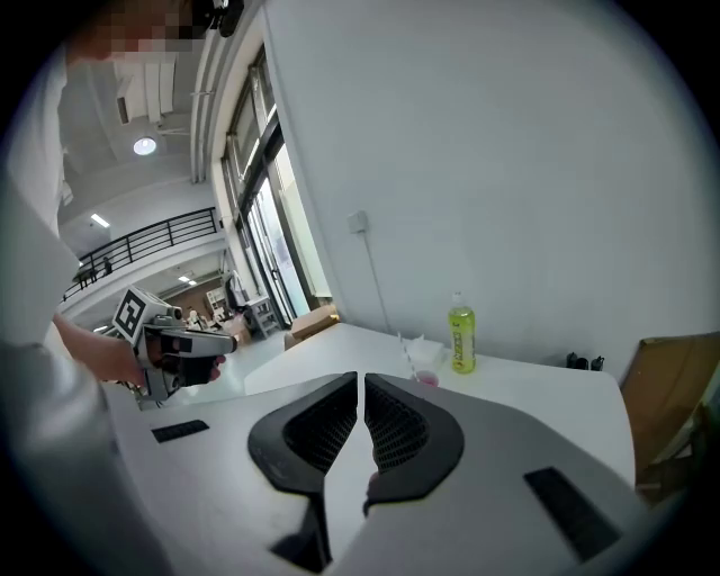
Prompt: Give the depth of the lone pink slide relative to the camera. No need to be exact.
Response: no lone pink slide in this image

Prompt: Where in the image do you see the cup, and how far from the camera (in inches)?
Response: 425,378, 13 inches

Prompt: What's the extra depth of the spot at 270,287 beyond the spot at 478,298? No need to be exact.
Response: 90 inches

